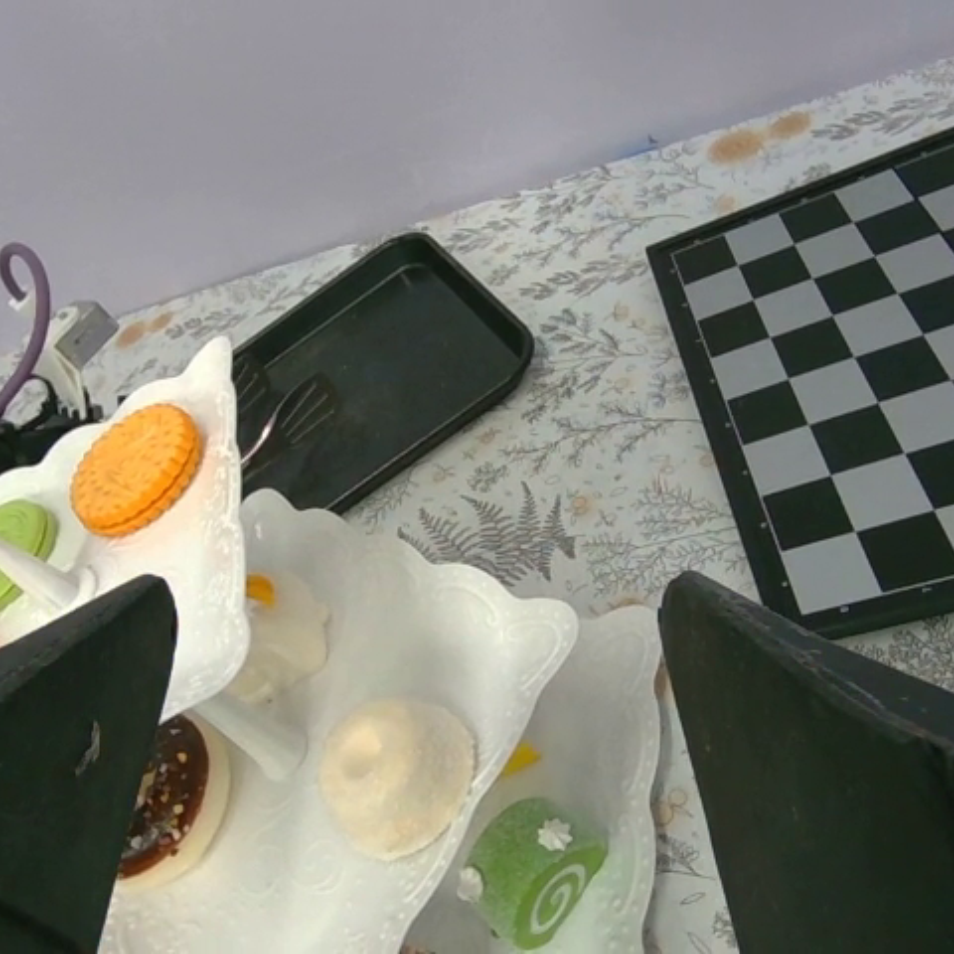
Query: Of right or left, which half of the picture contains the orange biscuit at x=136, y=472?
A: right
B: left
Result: B
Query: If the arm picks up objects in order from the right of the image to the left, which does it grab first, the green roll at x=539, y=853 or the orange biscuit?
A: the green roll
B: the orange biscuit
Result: A
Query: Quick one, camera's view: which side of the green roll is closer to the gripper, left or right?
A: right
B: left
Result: B
